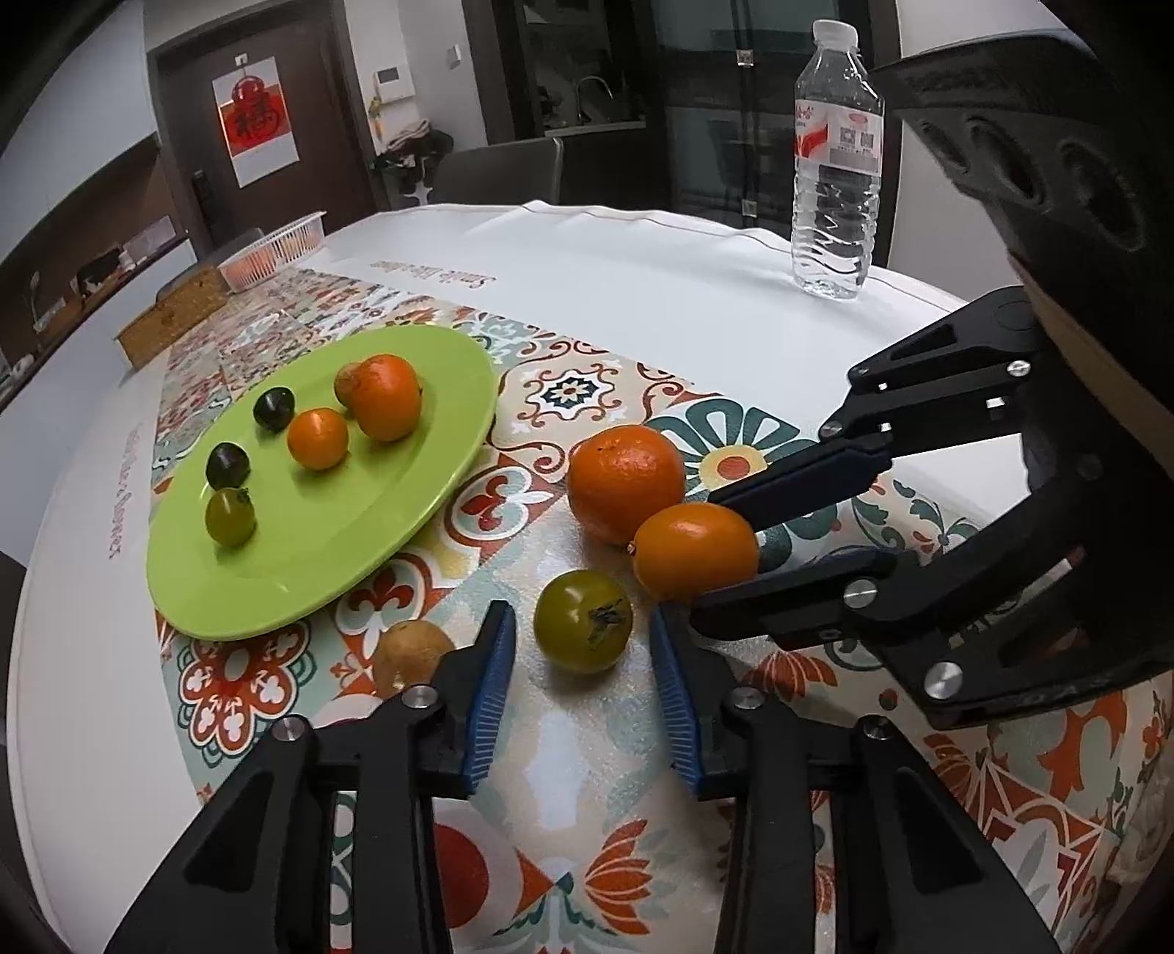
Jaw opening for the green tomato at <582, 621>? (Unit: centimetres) I'd estimate 2.7 cm.
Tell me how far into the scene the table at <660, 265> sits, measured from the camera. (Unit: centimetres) It's about 33.8 cm away.
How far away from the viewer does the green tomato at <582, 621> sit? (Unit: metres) About 0.113 m from the camera.
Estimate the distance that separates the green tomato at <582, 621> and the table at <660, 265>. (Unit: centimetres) approx 32.6 cm
